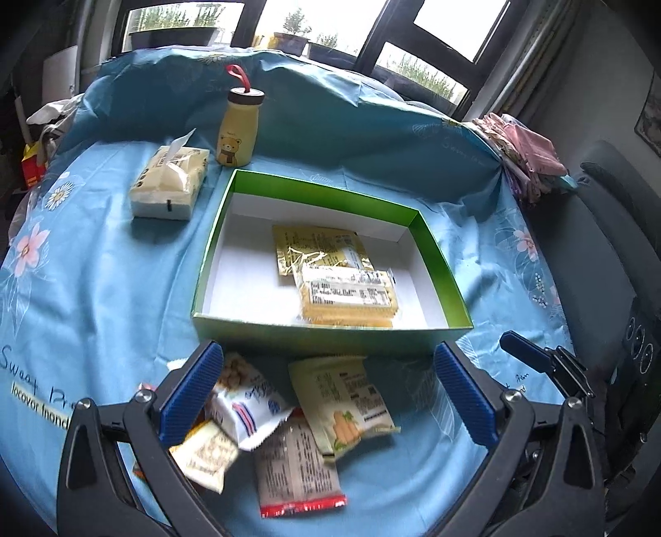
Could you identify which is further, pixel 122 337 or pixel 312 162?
pixel 312 162

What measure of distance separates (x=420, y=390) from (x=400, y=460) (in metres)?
0.087

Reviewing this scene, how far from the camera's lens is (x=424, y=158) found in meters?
0.558

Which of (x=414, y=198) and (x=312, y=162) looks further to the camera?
(x=414, y=198)

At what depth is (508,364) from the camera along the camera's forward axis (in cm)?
32.1

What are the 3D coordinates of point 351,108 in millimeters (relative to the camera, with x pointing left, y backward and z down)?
(-44, -471, -353)

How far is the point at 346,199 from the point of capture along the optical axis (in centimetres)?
33.8

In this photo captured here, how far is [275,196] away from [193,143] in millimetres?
258

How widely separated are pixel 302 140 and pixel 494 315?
0.518 meters

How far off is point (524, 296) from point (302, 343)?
60.2cm

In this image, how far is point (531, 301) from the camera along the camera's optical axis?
516mm

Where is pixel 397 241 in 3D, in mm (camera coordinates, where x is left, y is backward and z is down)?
(-109, -409, -47)

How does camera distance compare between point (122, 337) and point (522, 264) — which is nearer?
point (122, 337)

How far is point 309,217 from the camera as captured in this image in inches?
13.84

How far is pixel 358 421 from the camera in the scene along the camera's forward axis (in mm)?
189

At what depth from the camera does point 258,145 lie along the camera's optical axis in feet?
1.492

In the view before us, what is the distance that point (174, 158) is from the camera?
0.271 m
